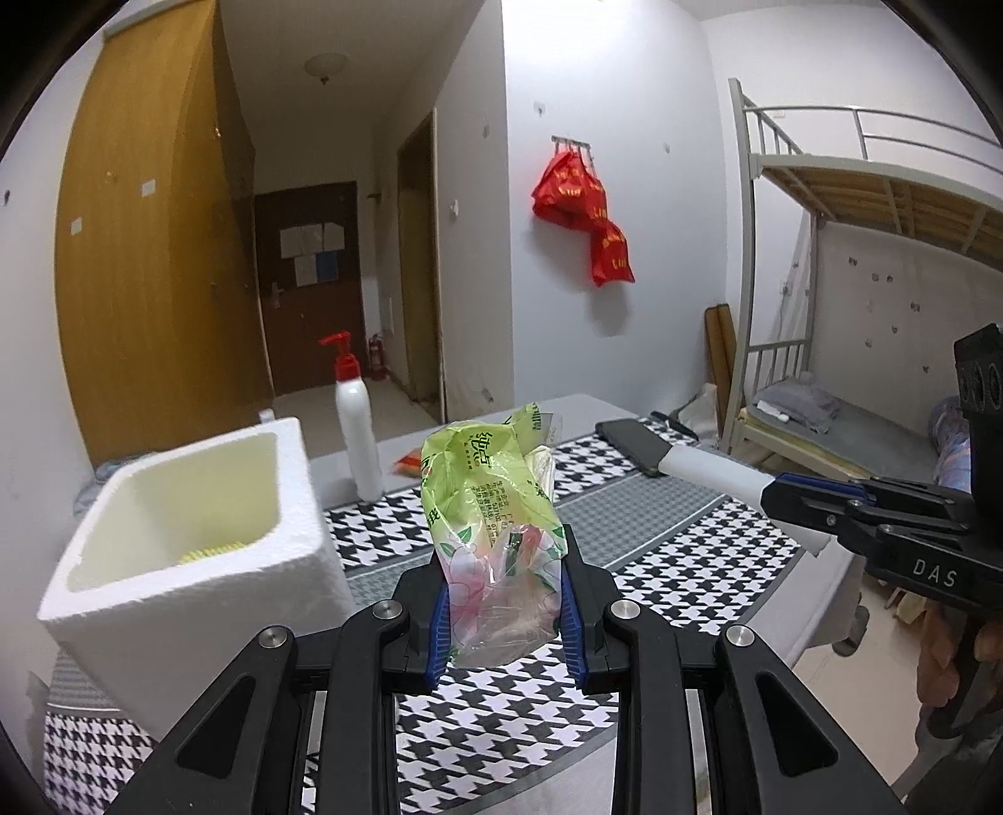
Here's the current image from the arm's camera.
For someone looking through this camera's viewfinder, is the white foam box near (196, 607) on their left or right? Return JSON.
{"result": "left"}
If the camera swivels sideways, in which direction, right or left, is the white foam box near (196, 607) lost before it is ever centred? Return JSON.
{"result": "right"}
